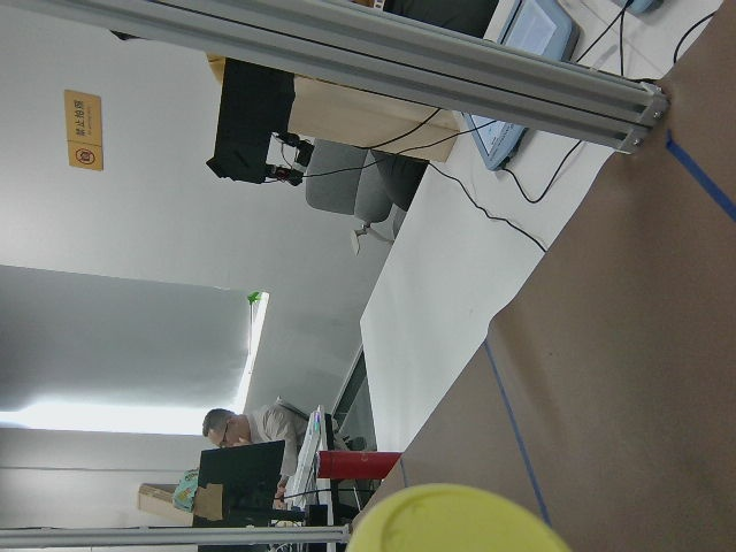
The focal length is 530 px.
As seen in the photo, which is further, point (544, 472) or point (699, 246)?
point (544, 472)

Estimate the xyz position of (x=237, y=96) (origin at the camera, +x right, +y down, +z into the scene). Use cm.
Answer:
(-28.0, -37.9, 113.0)

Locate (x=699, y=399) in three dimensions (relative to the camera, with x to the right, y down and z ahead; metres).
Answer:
(0.293, 0.111, 0.471)

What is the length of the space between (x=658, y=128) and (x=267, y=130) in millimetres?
854

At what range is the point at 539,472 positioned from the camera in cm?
66.9

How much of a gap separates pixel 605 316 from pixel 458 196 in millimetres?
670

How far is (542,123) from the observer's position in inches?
20.79

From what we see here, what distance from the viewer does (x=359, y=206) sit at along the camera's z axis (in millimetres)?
2462

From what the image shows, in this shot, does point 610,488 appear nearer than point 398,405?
Yes

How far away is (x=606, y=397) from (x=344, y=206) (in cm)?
202.9

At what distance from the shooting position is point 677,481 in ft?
1.58

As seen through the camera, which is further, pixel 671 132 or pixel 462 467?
pixel 462 467

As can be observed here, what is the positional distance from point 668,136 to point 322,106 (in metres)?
0.80

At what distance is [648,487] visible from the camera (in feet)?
1.68

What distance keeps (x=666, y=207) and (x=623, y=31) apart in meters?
0.37

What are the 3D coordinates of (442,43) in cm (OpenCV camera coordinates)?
(6.3, -20.1, 46.1)

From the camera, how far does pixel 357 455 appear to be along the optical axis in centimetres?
128.9

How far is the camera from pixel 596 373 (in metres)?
0.60

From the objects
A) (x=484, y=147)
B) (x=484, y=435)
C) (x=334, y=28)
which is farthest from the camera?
(x=484, y=147)

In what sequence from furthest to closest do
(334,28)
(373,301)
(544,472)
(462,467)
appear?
(373,301) → (462,467) → (544,472) → (334,28)

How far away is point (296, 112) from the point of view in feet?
3.87

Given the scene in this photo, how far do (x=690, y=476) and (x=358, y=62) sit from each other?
1.537 ft

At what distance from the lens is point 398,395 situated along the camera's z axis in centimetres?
143.1
